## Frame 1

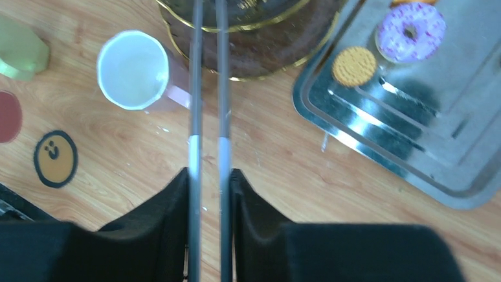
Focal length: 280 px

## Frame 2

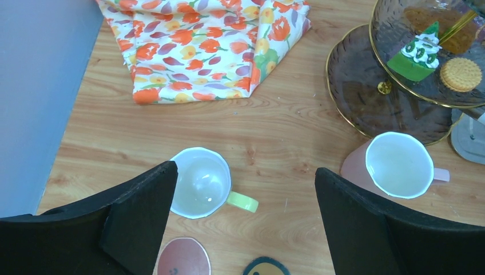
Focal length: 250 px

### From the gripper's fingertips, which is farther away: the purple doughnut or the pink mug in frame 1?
the purple doughnut

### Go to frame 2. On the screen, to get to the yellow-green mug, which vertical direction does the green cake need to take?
down

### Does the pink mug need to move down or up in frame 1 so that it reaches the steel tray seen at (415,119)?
down

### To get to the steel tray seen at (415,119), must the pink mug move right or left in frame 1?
right

